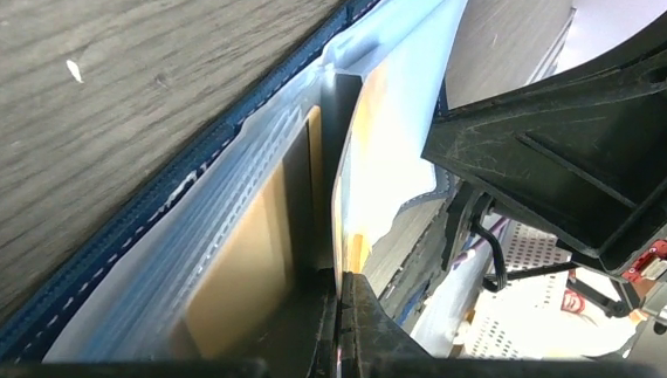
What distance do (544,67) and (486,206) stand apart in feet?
0.79

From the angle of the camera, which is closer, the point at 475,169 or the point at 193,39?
the point at 193,39

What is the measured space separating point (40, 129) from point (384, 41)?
0.303 ft

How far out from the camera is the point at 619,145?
6.87 inches

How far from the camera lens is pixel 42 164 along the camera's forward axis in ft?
0.21

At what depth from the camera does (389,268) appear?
0.26m

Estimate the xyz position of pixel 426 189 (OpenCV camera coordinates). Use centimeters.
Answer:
(4.1, 0.0, 22.0)

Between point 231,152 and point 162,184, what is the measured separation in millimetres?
15

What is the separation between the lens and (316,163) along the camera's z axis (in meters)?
0.12

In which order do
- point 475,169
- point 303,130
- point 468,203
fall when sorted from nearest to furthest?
point 303,130, point 475,169, point 468,203

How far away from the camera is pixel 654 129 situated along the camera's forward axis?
0.17 m

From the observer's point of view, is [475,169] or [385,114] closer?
[385,114]

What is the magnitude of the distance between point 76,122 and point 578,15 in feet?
2.15

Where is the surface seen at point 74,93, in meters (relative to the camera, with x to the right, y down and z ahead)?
(-0.033, -0.012, 0.066)

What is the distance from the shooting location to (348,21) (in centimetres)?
11.9

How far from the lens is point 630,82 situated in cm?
16.2

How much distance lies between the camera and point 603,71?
0.573ft

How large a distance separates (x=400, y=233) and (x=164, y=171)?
0.17 meters

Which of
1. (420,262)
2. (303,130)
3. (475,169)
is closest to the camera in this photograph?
(303,130)

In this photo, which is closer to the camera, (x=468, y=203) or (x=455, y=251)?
(x=468, y=203)

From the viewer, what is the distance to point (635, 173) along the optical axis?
176 millimetres

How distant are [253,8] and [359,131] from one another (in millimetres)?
54

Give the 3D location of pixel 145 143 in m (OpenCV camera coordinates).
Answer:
(-0.029, -0.007, 0.079)
